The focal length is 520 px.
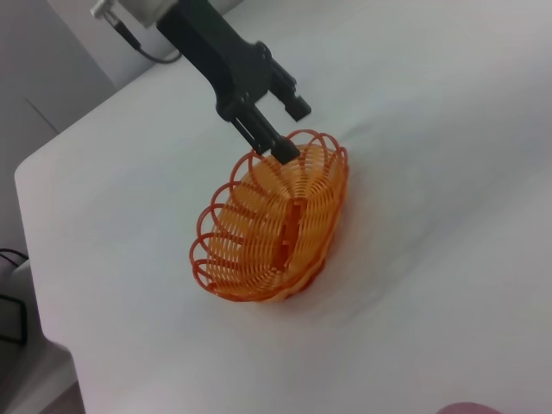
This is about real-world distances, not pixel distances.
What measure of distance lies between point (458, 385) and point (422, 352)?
32 mm

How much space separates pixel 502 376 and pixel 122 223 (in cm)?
42.6

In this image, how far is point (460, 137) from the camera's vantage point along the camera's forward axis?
17.86 inches

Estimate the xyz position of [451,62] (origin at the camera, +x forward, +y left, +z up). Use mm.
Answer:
(517, -167, 143)

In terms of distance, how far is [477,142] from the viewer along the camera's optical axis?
44.3 centimetres

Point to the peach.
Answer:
[466, 407]

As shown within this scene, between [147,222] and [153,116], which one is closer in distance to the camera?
[147,222]

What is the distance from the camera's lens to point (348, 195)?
46.9 centimetres

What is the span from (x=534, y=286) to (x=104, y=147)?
1.888 ft

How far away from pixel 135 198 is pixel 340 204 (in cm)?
28.7

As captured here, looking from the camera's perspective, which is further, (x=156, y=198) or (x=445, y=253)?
(x=156, y=198)

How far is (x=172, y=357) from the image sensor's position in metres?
0.445

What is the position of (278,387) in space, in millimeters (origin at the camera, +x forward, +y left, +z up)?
(384, 3, -131)

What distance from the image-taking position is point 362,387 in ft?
1.168

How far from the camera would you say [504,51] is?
19.55 inches

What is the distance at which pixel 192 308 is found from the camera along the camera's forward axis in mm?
470

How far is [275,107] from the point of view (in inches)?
23.66
